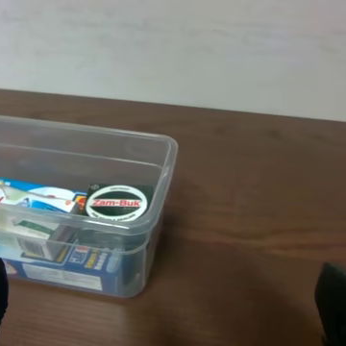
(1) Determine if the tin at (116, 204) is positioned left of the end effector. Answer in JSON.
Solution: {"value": true}
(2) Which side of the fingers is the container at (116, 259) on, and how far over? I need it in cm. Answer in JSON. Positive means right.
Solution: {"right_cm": -3.5}
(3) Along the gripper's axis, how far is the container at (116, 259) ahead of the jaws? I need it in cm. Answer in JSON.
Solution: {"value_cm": 11.9}
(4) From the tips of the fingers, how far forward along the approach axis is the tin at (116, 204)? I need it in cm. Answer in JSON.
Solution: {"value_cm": 17.7}
